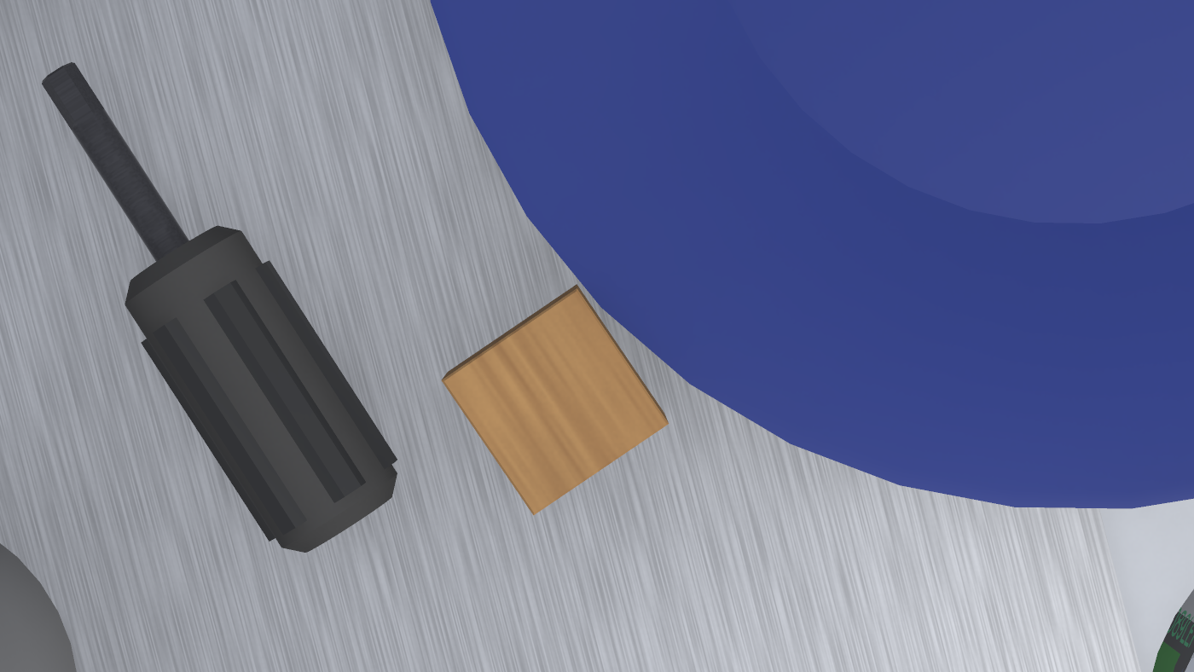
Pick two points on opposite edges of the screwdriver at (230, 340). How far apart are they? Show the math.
Physical span: about 9.4 cm
Edge pixels: (56, 70), (350, 526)
Span in the image = sqrt((350 - 56)^2 + (526 - 70)^2) = 543 px
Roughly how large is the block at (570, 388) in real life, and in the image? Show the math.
Physical span: about 2.8 cm
Edge pixels: (486, 446), (623, 353)
Span in the image = sqrt((623 - 486)^2 + (446 - 353)^2) = 166 px
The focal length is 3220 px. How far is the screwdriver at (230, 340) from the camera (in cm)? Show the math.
Distance = focal length * physical span / span in the image = 3220 * 9.4 / 543 = 55.7 cm
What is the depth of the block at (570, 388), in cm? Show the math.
Distance = focal length * physical span / span in the image = 3220 * 2.8 / 166 = 54.3 cm
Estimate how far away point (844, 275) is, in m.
0.567
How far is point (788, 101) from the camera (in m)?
0.572
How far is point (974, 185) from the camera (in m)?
0.573
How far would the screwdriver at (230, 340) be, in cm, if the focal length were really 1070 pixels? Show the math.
Distance = focal length * physical span / span in the image = 1070 * 9.4 / 543 = 18.5 cm
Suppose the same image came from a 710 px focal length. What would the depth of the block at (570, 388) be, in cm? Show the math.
Distance = focal length * physical span / span in the image = 710 * 2.8 / 166 = 12.0 cm
